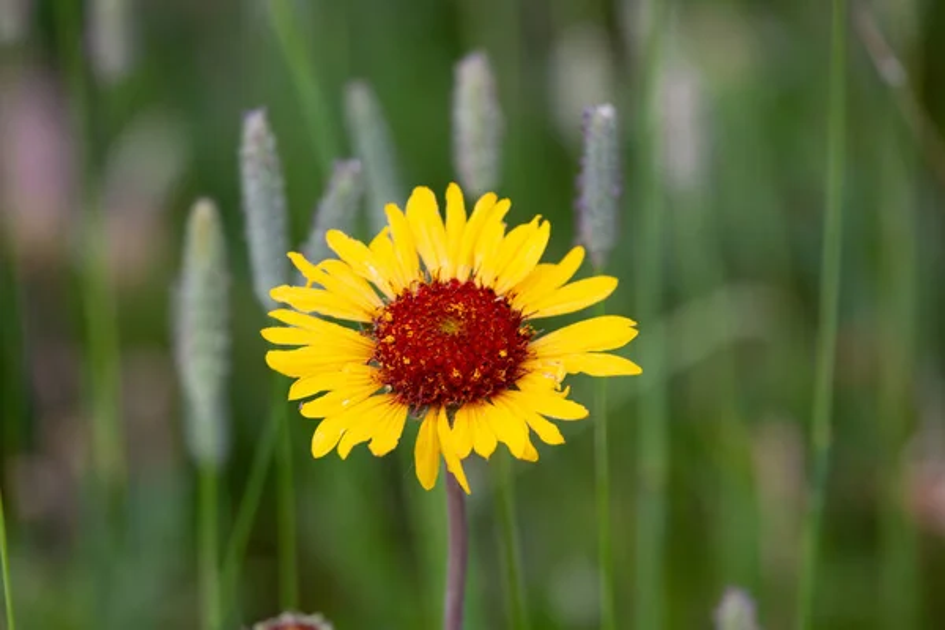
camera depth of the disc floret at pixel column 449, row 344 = 34 cm.
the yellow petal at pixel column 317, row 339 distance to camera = 33 cm.
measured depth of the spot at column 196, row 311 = 37 cm.
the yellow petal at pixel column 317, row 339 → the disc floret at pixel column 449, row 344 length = 2 cm.
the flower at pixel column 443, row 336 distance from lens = 34 cm.
